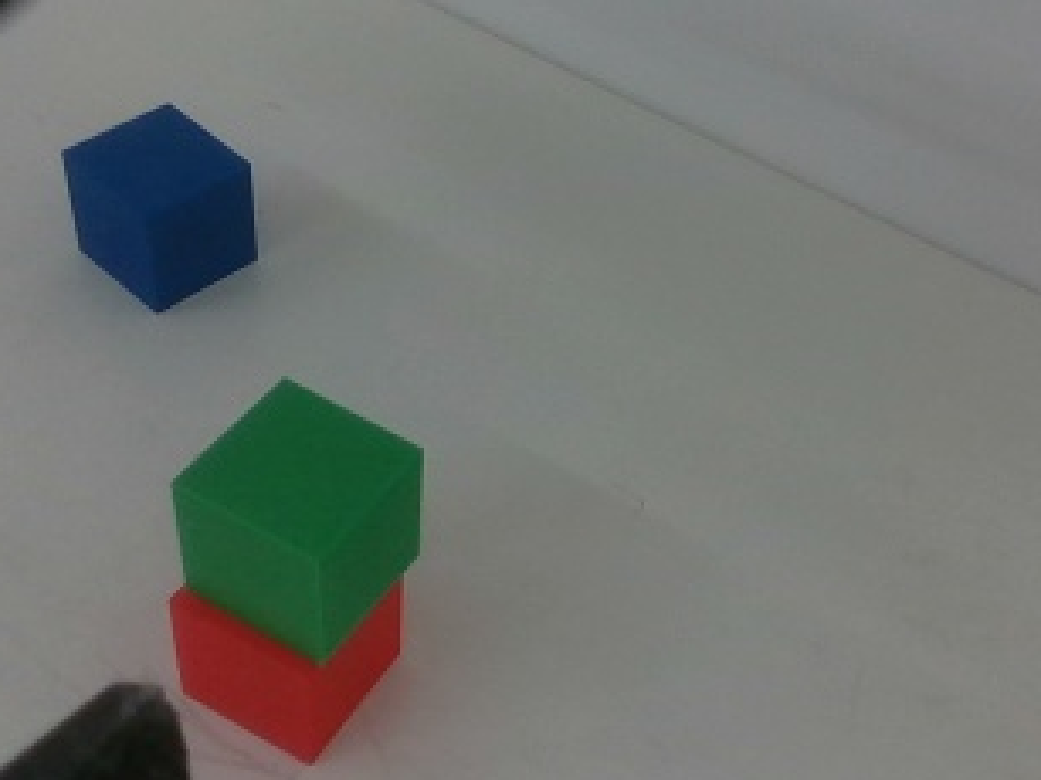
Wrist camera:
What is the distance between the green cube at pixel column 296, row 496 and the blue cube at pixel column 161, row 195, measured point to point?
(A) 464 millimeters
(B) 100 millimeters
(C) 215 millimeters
(C)
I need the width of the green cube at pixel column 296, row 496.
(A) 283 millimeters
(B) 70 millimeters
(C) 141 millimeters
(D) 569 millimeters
(B)
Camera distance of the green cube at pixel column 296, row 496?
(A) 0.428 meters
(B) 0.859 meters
(A)
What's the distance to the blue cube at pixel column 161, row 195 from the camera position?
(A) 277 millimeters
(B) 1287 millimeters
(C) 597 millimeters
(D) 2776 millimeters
(C)
